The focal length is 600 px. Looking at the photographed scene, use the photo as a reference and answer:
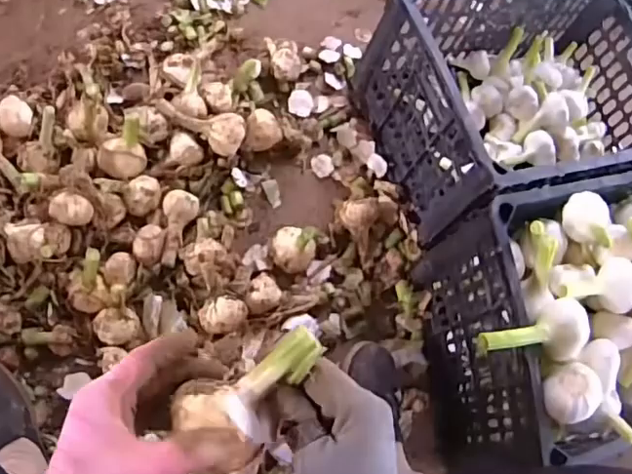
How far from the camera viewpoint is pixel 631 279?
0.60m

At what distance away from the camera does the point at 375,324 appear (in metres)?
0.80

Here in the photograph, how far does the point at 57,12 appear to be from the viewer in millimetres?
855

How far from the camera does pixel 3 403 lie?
61.1 centimetres

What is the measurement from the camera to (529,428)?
583 millimetres

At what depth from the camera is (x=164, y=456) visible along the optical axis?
0.995ft

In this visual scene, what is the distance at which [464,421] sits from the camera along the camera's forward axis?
2.397 ft

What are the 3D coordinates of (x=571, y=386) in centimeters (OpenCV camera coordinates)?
(26.1, 14.9, 55.1)

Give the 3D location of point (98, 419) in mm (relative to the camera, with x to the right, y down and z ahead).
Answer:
(-119, 106, 315)

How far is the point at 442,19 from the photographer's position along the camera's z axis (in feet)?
2.60

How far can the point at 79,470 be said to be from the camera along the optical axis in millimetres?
299
